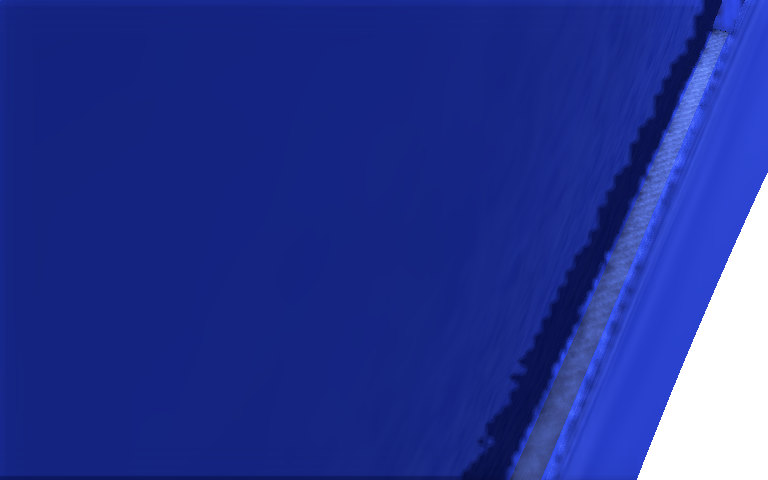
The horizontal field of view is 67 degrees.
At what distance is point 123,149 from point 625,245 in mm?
1821

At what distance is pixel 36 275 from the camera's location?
8.9 cm

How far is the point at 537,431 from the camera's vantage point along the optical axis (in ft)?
4.538

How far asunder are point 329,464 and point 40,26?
0.203 meters

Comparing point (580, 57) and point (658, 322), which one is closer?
point (658, 322)

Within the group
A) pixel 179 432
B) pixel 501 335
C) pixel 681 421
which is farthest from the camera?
pixel 681 421

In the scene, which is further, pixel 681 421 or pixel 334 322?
pixel 681 421

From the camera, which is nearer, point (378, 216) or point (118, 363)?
point (118, 363)

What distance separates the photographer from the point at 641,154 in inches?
53.80

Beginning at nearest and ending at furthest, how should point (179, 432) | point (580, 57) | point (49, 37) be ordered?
point (49, 37) → point (179, 432) → point (580, 57)

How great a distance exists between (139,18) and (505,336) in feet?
1.592

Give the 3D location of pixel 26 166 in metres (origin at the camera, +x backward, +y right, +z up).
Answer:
(-0.081, -0.050, 0.010)

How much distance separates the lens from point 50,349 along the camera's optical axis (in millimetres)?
96

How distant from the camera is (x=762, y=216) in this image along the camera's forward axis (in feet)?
5.867

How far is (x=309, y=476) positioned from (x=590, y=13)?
308mm

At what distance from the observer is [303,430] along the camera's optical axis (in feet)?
0.662

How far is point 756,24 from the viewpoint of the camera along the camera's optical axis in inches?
2.79

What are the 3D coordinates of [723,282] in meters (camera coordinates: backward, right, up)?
(-1.635, 0.956, -0.120)

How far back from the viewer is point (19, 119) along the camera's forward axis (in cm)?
7.8

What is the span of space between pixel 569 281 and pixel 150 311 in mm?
869

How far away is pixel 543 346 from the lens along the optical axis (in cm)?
92.9

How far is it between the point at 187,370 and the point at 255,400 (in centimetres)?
3.7

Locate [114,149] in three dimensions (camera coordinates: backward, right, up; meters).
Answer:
(-0.093, -0.043, 0.015)
